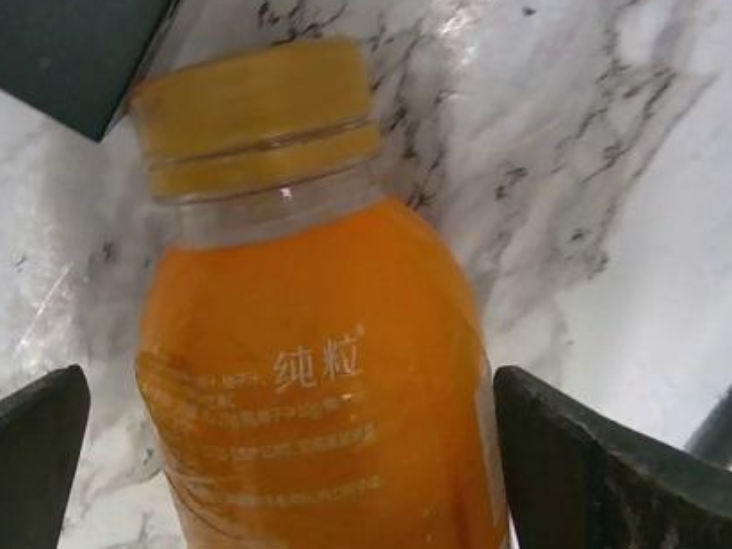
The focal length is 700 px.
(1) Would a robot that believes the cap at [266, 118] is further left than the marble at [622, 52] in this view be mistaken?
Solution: no
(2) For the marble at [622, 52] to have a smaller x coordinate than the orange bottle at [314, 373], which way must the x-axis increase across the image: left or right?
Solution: left
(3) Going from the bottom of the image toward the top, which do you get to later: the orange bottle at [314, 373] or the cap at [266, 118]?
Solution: the cap
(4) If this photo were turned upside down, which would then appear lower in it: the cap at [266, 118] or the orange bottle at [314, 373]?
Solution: the cap
